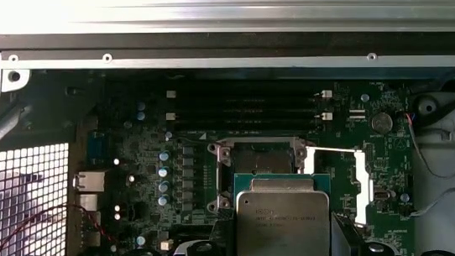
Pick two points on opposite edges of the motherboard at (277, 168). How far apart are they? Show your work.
True span ≈ 30.3 cm
Opposite edges: (86, 166), (411, 170)
Apparent span = √((411 − 86)² + (170 − 166)²) = 325 px
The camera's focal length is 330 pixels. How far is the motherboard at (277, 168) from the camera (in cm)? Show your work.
Depth = focal length × true span / apparent span = 330 × 30.3 / 325 = 30.8 cm
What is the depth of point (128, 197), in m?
0.311
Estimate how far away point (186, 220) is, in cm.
31.0
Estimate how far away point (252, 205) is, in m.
0.144
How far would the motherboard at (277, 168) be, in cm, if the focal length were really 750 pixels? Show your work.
Depth = focal length × true span / apparent span = 750 × 30.3 / 325 = 69.9 cm
